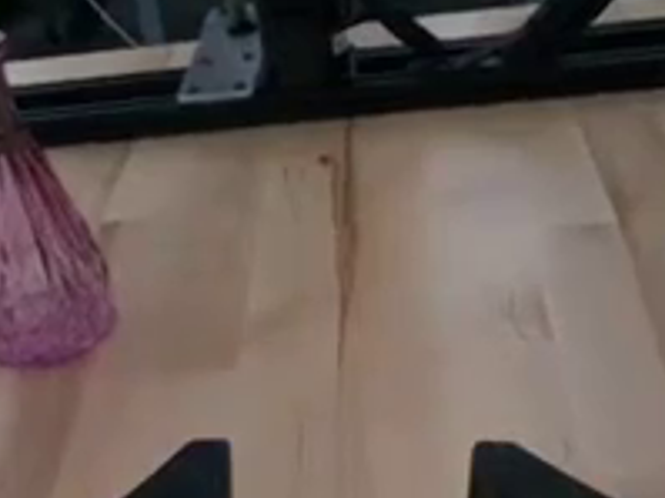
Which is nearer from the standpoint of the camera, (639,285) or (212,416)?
(212,416)

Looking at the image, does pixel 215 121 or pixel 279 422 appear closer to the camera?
pixel 279 422

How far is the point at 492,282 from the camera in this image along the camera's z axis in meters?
0.521

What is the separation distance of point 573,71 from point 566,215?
0.159 m

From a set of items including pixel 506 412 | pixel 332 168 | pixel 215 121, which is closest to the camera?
pixel 506 412

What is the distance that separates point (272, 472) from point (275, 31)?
1.169 feet

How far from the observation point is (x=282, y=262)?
1.831 ft

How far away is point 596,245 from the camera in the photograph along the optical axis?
1.768ft

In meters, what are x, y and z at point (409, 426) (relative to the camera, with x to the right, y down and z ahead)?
(0.030, 0.071, 0.434)

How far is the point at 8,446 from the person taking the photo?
0.448m

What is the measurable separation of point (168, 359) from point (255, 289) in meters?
0.066

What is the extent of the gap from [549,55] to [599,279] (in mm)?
227

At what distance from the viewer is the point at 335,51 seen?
70.2 centimetres

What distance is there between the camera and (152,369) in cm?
48.5

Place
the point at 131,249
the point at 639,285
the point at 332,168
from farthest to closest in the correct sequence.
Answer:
the point at 332,168, the point at 131,249, the point at 639,285

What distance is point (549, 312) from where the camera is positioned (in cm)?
49.3

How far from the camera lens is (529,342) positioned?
0.474 m

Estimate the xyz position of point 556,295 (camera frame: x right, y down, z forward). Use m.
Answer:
(0.102, 0.022, 0.503)

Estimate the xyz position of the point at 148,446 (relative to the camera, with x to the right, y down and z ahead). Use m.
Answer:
(-0.076, 0.081, 0.439)

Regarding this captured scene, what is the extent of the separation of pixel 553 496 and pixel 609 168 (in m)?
0.539

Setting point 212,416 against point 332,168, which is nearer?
point 212,416

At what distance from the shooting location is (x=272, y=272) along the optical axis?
0.549m

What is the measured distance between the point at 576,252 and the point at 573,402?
12.0 cm
